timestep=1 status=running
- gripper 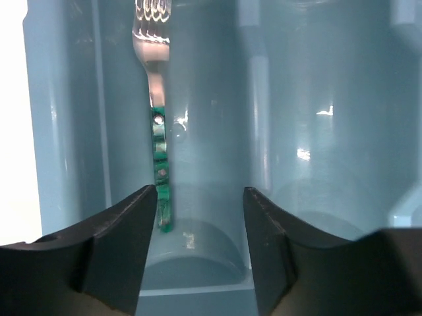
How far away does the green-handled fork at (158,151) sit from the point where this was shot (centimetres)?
22.1
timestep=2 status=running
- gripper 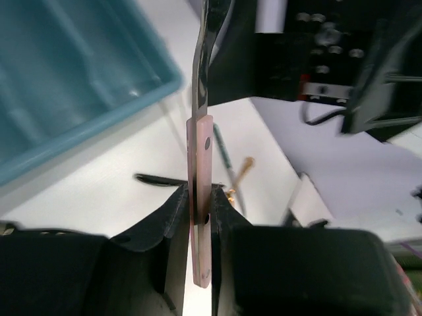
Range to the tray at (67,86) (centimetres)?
39.2
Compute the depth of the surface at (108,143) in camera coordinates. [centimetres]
43.6
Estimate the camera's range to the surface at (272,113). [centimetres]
80.9
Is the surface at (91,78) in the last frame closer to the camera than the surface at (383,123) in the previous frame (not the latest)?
No
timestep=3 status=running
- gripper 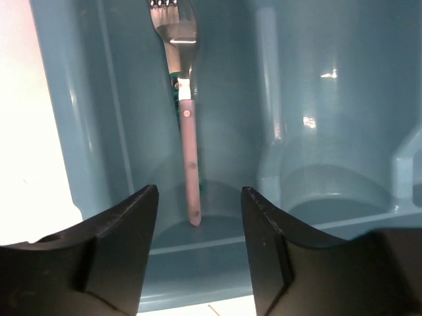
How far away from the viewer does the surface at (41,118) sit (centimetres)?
23.8
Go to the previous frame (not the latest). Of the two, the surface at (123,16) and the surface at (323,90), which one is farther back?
surface at (123,16)
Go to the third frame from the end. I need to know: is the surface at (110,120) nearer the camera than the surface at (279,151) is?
Yes
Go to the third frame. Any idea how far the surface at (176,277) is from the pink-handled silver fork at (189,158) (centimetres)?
9.8
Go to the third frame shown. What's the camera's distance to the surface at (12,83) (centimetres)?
23.1
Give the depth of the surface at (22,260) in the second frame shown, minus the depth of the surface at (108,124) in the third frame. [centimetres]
-13.8
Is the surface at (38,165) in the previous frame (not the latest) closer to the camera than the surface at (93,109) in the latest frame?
No
